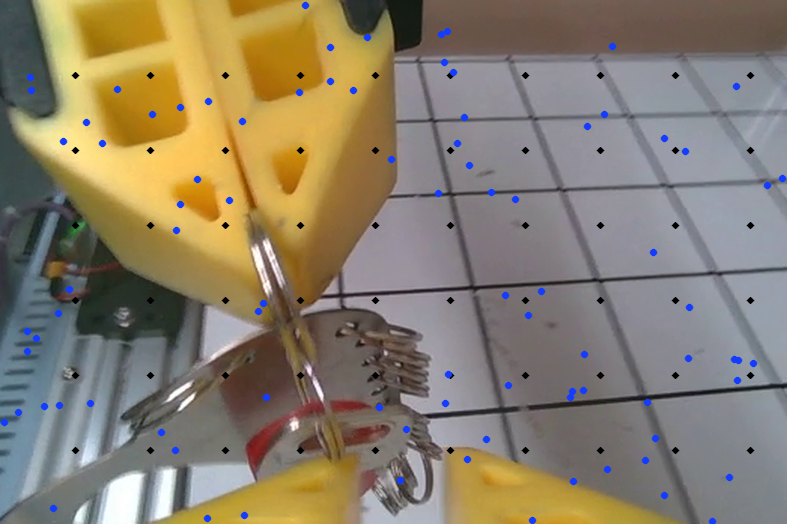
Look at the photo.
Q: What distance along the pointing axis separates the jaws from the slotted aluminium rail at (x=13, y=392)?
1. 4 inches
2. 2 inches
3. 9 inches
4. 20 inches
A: 3
